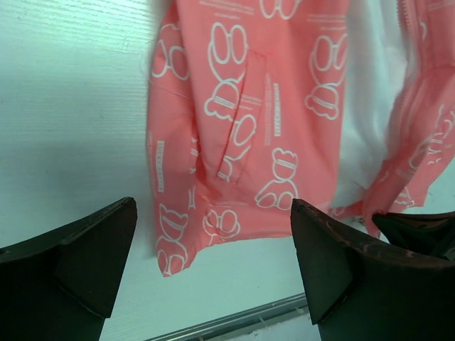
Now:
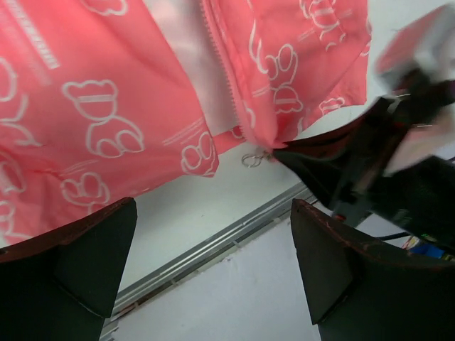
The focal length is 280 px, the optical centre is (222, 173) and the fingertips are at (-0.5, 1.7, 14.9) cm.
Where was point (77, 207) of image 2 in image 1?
[205, 234]
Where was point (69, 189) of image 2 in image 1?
[210, 217]
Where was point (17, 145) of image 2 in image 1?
[217, 175]
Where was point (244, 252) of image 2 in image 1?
[269, 332]
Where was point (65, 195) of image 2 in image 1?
[203, 221]
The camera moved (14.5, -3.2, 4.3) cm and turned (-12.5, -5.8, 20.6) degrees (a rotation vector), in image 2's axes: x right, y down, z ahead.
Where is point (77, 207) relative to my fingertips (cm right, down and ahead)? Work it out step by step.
In image 1: (205, 234)
Lens distortion: small
Corrected for the turn = (205, 234) rotated by (12.5, 5.8, -20.6) degrees = (244, 170)
Disparity in x = 244 - 77 = 167 px
Pixels from centre = 244 - 222 = 22 px
Depth = (focal length × move right - pixels from centre × move ahead) / disparity = (280 × 14.5 - 22 × 4.3) / 167 = (4060 - 94.6) / 167 = 3965.4 / 167 = 23.7 cm
Right of the camera = (x - centre x) × depth / focal length = (77 - 222) × 23.7 / 280 = -12.3 cm
Down from the camera = (y - centre y) × depth / focal length = (207 - 173) × 23.7 / 280 = 2.9 cm
From the fingertips = (right, down, depth) - fingertips = (-12.3, 2.9, 23.7) - (-0.5, 1.7, 14.9) = (-11.8, 1.2, 8.8) cm
Between the fingers? no
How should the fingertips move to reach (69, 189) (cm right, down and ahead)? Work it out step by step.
In image 1: (210, 217)
Lens distortion: small
Corrected for the turn = (210, 217) rotated by (12.5, 5.8, -20.6) degrees = (243, 153)
Disparity in x = 243 - 69 = 174 px
Pixels from centre = 243 - 222 = 21 px
Depth = (focal length × move right - pixels from centre × move ahead) / disparity = (280 × 14.5 - 21 × 4.3) / 174 = (4060 - 90.3) / 174 = 3969.7 / 174 = 22.8 cm
Right of the camera = (x - centre x) × depth / focal length = (69 - 222) × 22.8 / 280 = -12.5 cm
Down from the camera = (y - centre y) × depth / focal length = (189 - 173) × 22.8 / 280 = 1.3 cm
From the fingertips = (right, down, depth) - fingertips = (-12.5, 1.3, 22.8) - (-0.5, 1.7, 14.9) = (-12.0, -0.4, 7.9) cm
Between the fingers? no
